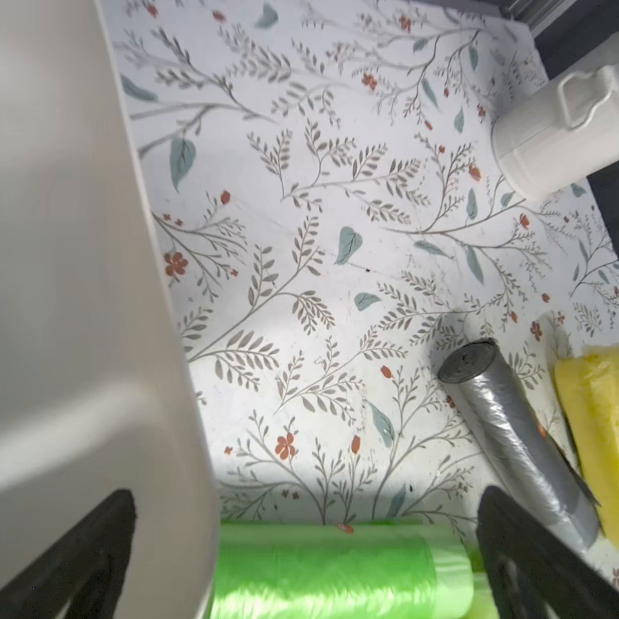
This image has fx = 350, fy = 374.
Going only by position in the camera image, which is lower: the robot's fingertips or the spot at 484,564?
The spot at 484,564.
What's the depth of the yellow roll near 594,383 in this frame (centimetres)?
28.2
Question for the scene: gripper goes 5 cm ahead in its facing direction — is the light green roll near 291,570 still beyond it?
No.
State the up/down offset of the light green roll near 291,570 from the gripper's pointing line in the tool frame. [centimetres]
7.3 down
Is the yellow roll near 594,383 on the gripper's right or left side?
right
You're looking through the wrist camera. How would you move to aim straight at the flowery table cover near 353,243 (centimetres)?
3.6 to the right, 1.5 up
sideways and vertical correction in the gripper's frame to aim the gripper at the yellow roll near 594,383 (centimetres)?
23.7 to the right, 9.0 down
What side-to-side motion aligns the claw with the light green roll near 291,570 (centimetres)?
0.5 to the left
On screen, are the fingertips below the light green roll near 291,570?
No.
